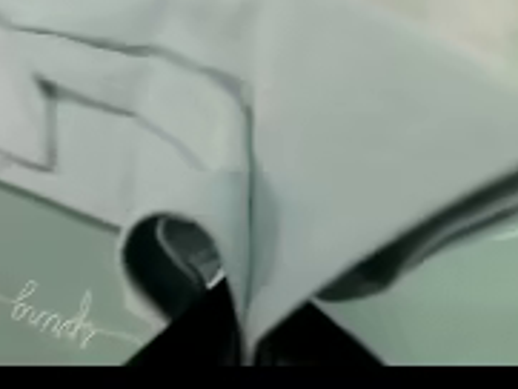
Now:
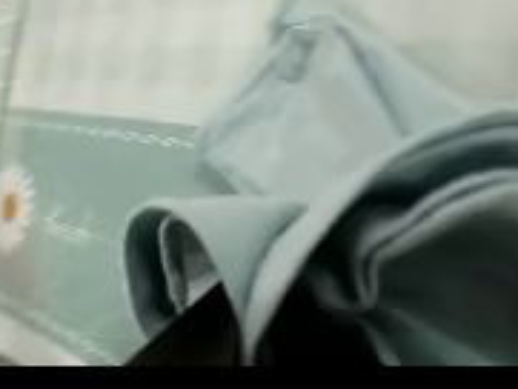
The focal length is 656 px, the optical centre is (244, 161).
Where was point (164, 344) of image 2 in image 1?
on the gripper
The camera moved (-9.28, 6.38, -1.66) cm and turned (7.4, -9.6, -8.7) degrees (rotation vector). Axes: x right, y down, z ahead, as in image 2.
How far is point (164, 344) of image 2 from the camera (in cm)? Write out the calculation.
Match in image 1: it moves with the camera, so can't triangulate
Estimated depth ≈ 14.2 cm
